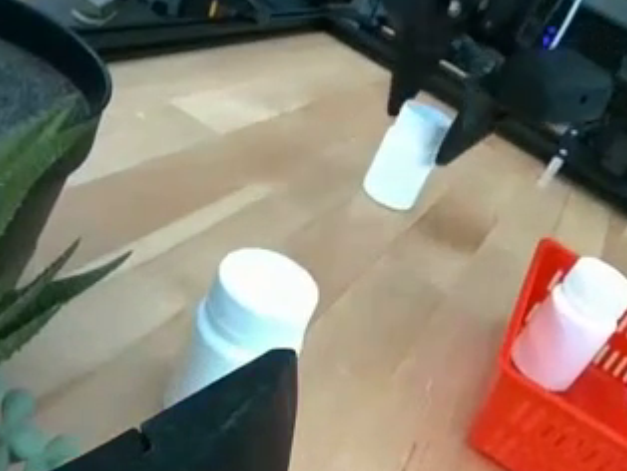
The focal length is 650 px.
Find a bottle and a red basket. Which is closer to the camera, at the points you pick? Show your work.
Bottle: at (572, 326), depth ≈ 33.4 cm
Red basket: at (564, 440), depth ≈ 28.8 cm
Comparison: 28.8 < 33.4
Closer: red basket
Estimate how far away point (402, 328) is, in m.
0.37
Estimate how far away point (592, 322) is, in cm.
33.1
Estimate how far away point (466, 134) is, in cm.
42.2
